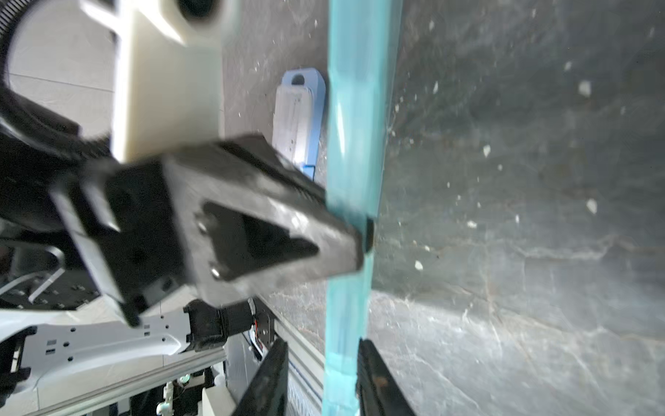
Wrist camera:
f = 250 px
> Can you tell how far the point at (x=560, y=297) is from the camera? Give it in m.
About 0.143 m.
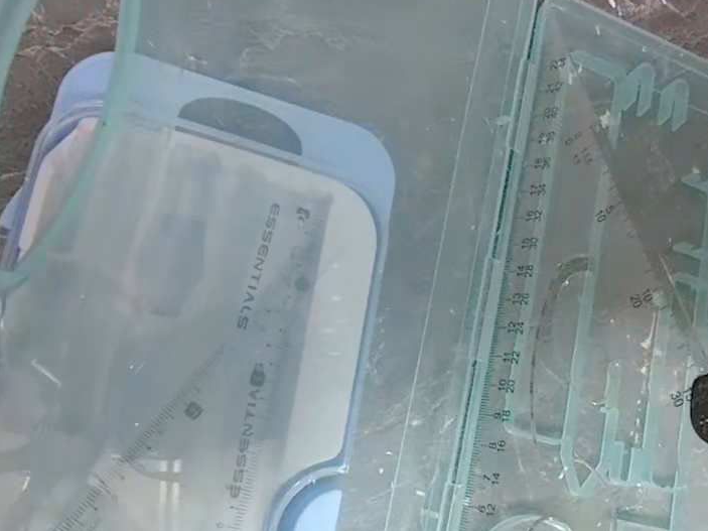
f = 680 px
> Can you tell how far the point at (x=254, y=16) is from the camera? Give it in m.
About 0.259 m.
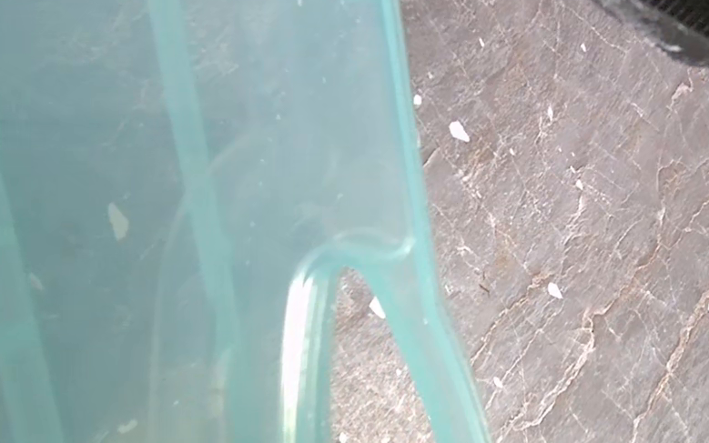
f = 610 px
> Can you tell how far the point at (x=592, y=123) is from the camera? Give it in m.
About 0.184 m.
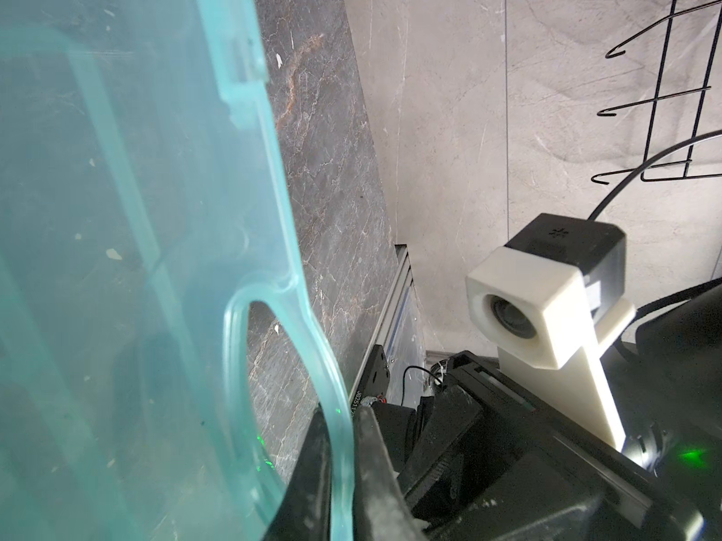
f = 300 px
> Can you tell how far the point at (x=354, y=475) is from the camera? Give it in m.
About 0.076 m.
